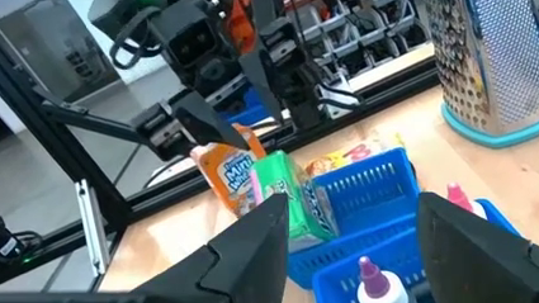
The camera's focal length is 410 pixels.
Question: Someone sharing the camera's viewpoint is told to glance toward the basket at <373, 188>. With 12 o'clock straight ahead, should they glance nearer 9 o'clock or 3 o'clock?
a) 9 o'clock b) 3 o'clock
Answer: b) 3 o'clock

Question: Would the basket at <373, 188> mostly fit inside a crop of the image's left half?
a) yes b) no
Answer: b) no

